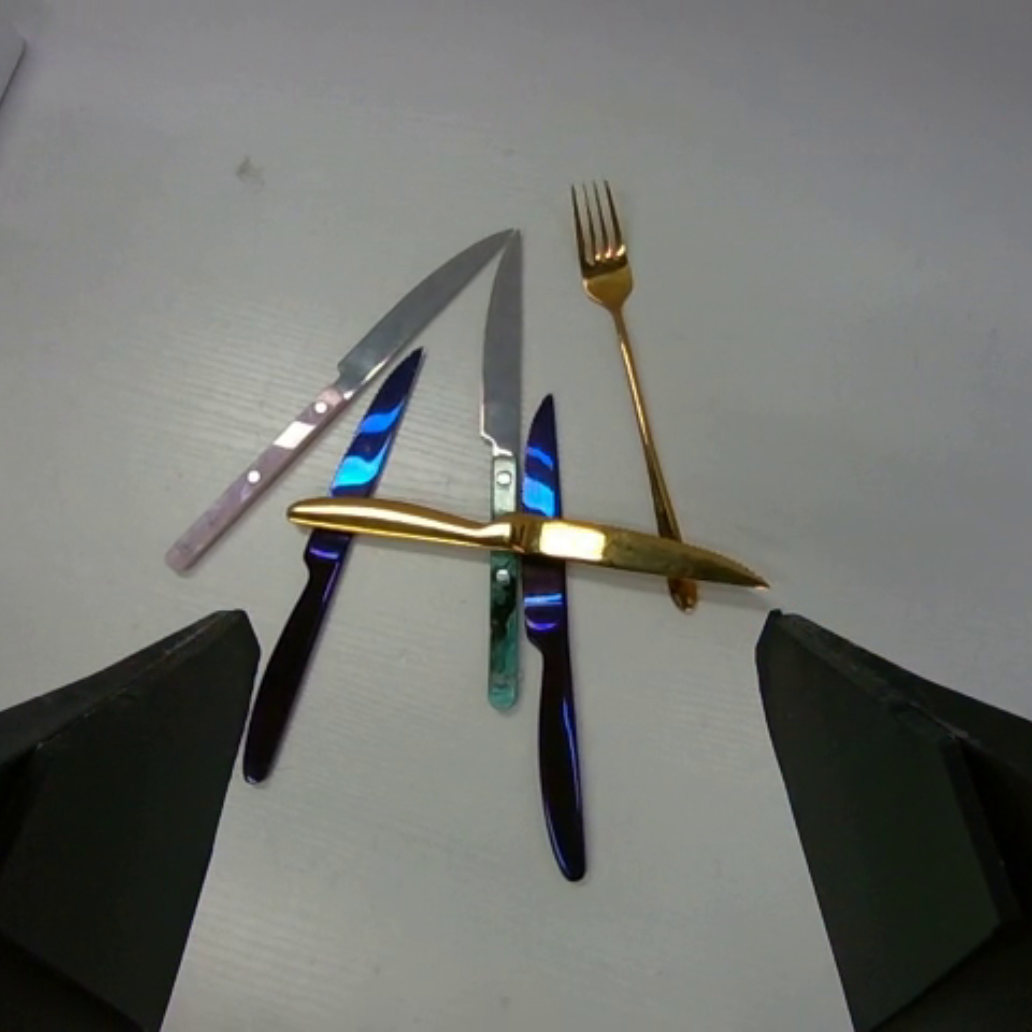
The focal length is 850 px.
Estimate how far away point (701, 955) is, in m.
0.337
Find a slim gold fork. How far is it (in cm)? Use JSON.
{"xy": [605, 269], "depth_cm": 41.5}
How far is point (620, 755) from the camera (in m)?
0.359
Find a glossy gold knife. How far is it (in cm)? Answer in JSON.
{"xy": [529, 536], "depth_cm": 37.8}
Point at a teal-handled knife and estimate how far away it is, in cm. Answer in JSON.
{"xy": [499, 409], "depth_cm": 40.2}
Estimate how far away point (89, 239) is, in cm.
44.7
